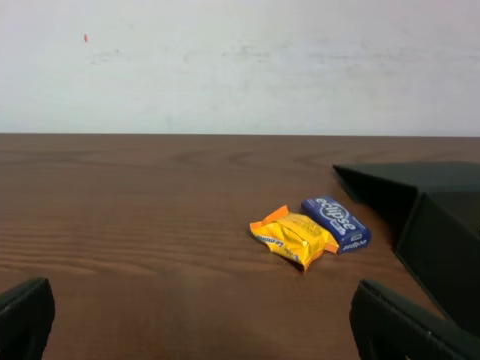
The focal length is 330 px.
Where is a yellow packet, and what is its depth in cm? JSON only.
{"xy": [293, 236], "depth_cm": 32.9}
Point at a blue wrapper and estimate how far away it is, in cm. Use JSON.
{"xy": [324, 210], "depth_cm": 36.8}
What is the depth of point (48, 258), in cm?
33.7
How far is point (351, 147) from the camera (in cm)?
56.5
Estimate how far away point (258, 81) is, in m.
0.566
